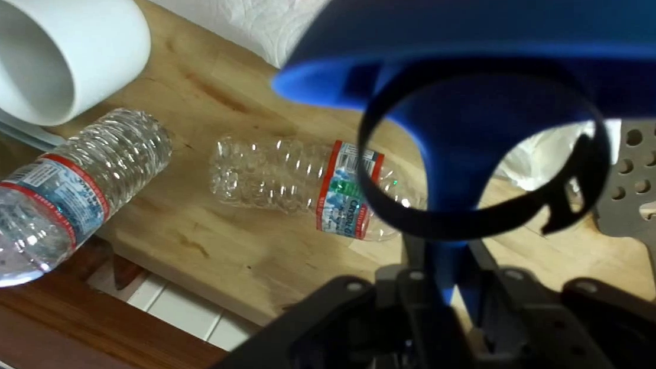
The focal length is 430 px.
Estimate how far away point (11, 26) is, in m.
0.281
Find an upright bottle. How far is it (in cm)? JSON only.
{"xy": [67, 189], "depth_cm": 29.2}
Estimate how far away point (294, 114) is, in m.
0.355
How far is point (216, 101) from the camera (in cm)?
36.2
